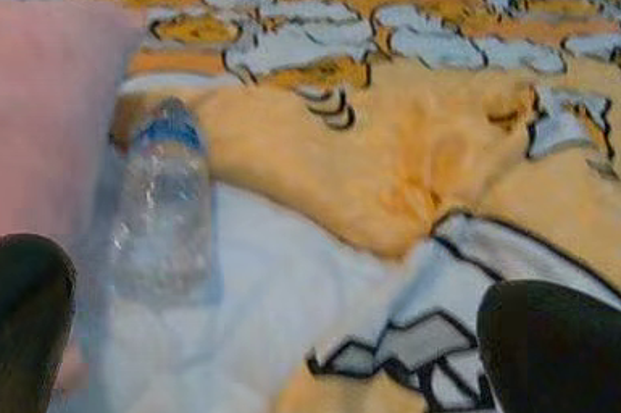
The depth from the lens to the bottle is 43.0 cm.
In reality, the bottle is 6.3 cm wide.
